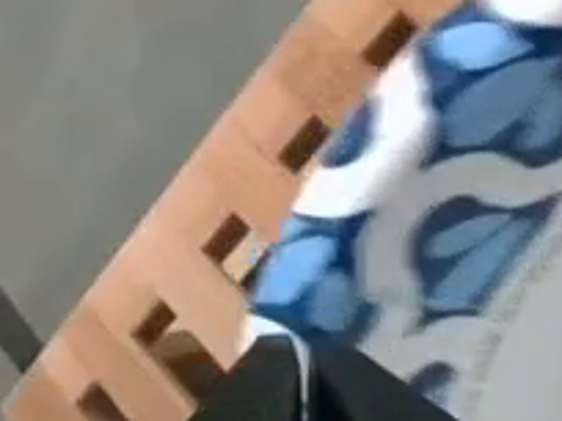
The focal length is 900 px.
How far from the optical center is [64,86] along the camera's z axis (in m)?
1.378

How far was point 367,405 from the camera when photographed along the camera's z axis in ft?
0.276

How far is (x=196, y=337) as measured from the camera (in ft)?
0.644

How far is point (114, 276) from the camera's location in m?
0.204

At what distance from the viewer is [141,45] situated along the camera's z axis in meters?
1.317

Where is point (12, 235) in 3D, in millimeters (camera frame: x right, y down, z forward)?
(-440, 41, 1427)

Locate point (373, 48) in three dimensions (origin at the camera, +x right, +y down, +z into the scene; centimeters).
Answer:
(1.8, -3.2, 17.8)

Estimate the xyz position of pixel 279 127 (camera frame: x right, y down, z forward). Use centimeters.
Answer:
(-0.1, -1.7, 18.7)

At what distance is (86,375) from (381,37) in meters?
0.103

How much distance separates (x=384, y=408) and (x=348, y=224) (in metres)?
0.045

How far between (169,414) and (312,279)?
0.289 feet

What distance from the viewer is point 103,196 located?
4.429ft

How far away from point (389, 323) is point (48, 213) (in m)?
1.319

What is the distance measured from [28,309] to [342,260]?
136.3cm

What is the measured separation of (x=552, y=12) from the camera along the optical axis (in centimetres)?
12.1

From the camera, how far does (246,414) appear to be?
0.081 meters

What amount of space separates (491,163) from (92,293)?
0.109 meters

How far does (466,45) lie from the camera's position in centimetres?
12.4
